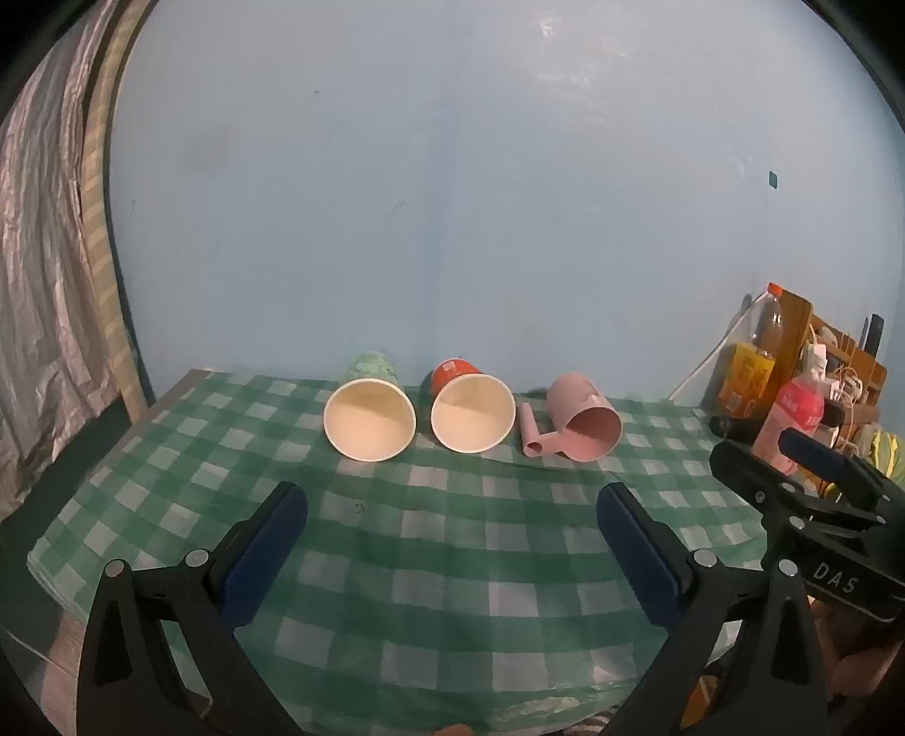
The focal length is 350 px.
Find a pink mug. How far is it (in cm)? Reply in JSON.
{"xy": [586, 423], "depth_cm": 40.0}
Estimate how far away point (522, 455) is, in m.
0.373
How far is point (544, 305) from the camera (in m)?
0.442
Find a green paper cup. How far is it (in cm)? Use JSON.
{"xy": [369, 415], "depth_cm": 37.1}
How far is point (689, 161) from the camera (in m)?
0.341
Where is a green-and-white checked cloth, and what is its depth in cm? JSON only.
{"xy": [444, 589], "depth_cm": 21.8}
